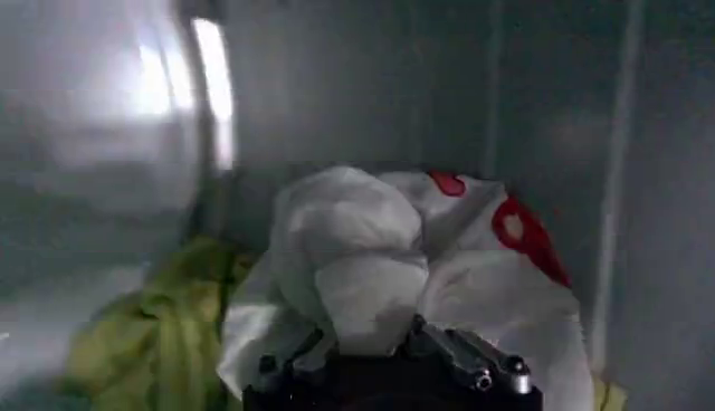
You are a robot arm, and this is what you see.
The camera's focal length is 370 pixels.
The point at 664,349 — depth?
A: 0.23m
B: 0.38m
C: 0.09m
D: 0.14m
A
How much is the distance from the point at 581,225 to the point at 638,346?
A: 0.14m
B: 0.25m
C: 0.08m
D: 0.05m
C
Has the point at 638,346 got more than 0.5m of space between it and the camera?
A: Yes
B: No
B
How far back from the lens is the point at 668,331?
A: 0.23m
B: 0.50m
A
Let me know the depth of the point at 581,225.
A: 0.26m
B: 0.18m
A
